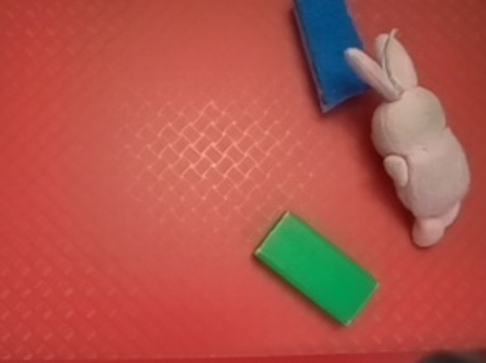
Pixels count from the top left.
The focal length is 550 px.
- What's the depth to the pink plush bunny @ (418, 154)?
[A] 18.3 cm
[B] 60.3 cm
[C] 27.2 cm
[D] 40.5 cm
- [C]
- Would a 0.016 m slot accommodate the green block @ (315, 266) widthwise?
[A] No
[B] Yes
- [A]
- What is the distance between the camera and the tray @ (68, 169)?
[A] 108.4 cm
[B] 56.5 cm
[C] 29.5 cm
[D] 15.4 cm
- [C]
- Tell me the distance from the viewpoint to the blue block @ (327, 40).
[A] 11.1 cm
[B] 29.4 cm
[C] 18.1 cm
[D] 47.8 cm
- [B]
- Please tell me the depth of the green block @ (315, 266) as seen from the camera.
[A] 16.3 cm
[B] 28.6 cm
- [B]
